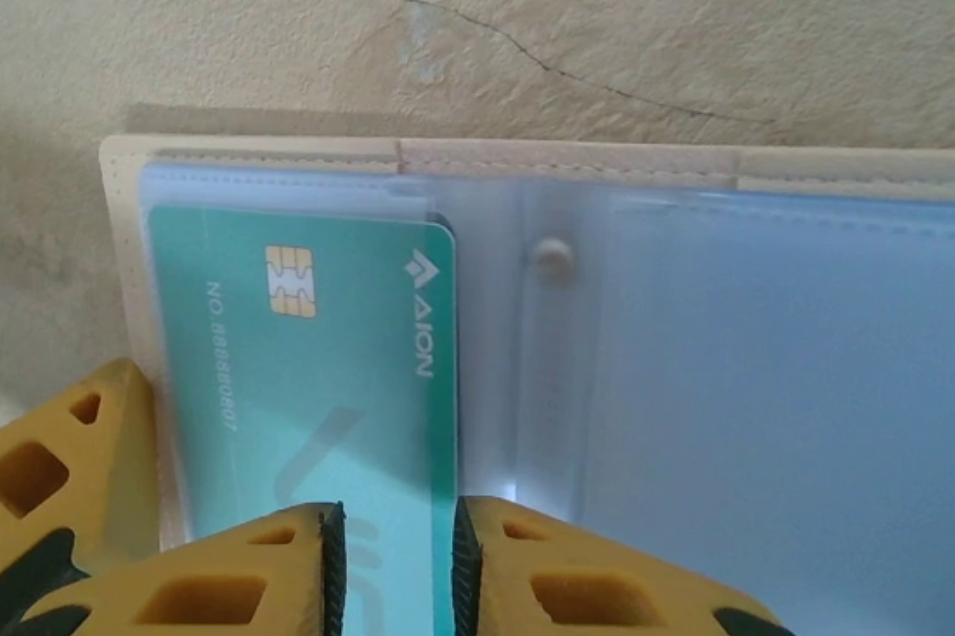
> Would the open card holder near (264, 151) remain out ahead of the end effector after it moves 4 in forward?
no
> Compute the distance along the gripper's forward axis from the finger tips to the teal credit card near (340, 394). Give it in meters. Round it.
around 0.02 m
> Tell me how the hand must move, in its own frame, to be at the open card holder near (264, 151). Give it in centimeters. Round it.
2 cm left, 4 cm up and 4 cm forward
